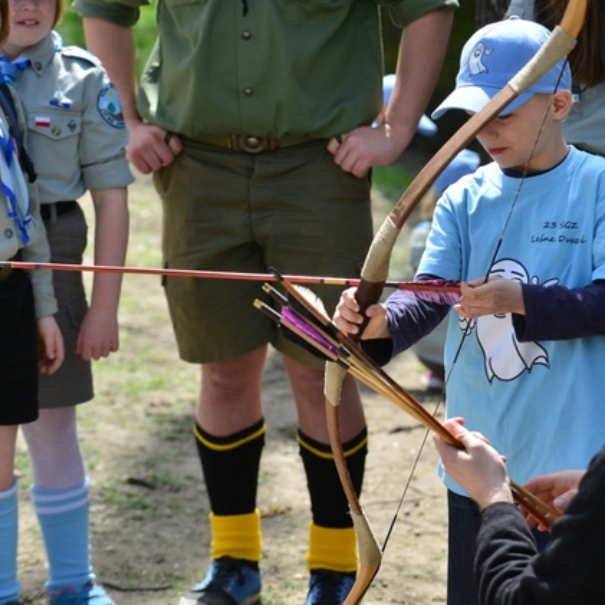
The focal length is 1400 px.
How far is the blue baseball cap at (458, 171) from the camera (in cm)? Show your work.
Endpoints: (432, 188), (478, 154)
Real span ~ 22.8 cm
Span in the image = sqrt((478 - 432)**2 + (188 - 154)**2) = 57 px
Distance = focal length * real span / span in the image = 1400 * 22.8 / 57 = 560.0 cm
